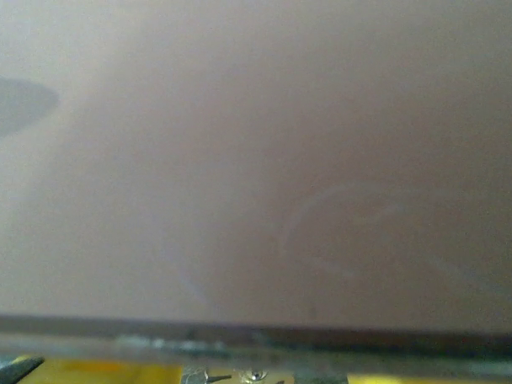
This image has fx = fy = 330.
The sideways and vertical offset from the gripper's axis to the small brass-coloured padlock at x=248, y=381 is 5 mm to the left and 25 mm down.
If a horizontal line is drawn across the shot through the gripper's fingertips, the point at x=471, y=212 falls above it.
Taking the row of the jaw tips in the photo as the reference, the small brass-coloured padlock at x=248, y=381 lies below it.
